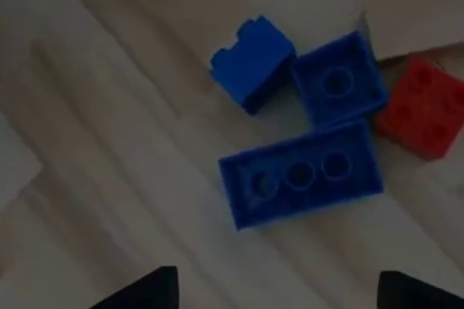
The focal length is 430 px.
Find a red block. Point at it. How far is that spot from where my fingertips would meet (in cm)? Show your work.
Where the fingertips would meet: pixel (284, 283), depth ≈ 10.9 cm
Red block: pixel (427, 103), depth ≈ 17.3 cm
Ahead = object depth - fingertip depth = 17.3 - 10.9 = 6.4 cm
Right of the fingertips ≈ 6.4 cm
Down from the fingertips ≈ -6.2 cm
Distance = √(ahead² + right² + down²) = √(6.4² + 6.4² + (-6.2)²) = 11.0 cm
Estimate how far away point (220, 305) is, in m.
0.211
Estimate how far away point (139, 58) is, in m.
0.212
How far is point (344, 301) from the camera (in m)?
0.202
